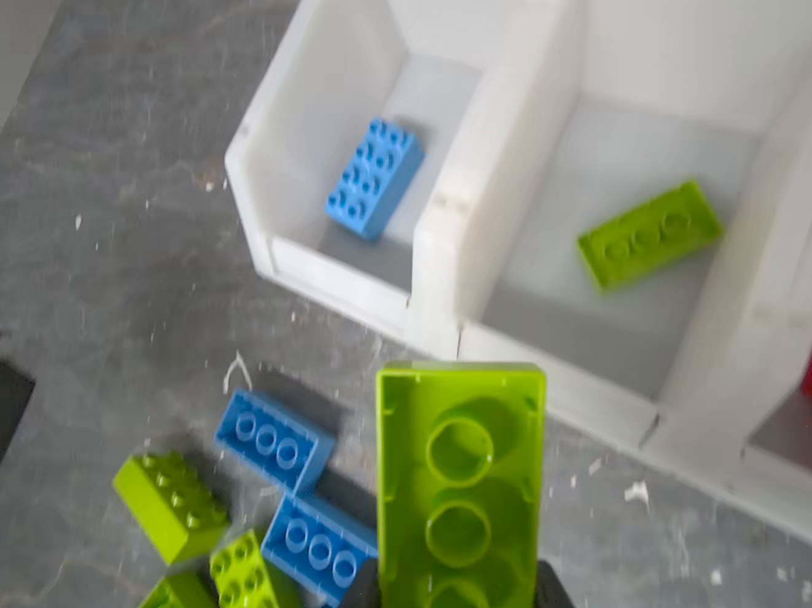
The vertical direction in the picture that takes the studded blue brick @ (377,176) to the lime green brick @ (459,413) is down.
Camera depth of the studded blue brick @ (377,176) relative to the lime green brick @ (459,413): farther.
